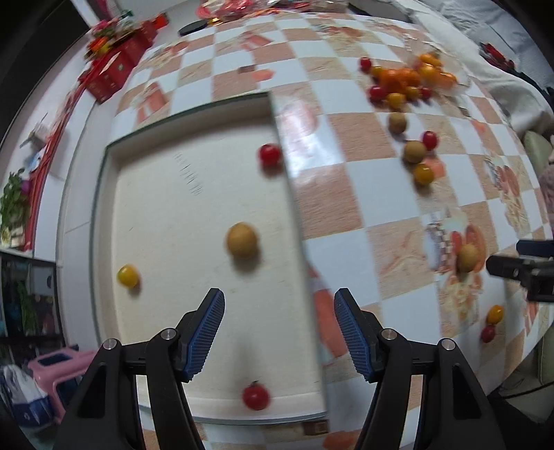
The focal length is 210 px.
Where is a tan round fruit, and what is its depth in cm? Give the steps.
Location: (241, 236)
Opposite edges: (240, 222), (243, 258)
Apparent size = √((243 - 240)² + (258 - 222)²) = 36 px
Real size ≈ 2.8 cm
Distance = focal length · real size / apparent size = 210 · 2.8 / 36 = 16.3 cm
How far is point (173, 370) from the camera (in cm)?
5.6
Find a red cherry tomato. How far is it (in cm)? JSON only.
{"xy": [255, 396], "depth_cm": 13.6}
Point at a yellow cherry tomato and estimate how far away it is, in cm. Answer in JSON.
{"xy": [127, 275], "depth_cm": 16.3}
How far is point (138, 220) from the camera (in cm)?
19.2
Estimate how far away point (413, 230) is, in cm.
17.4
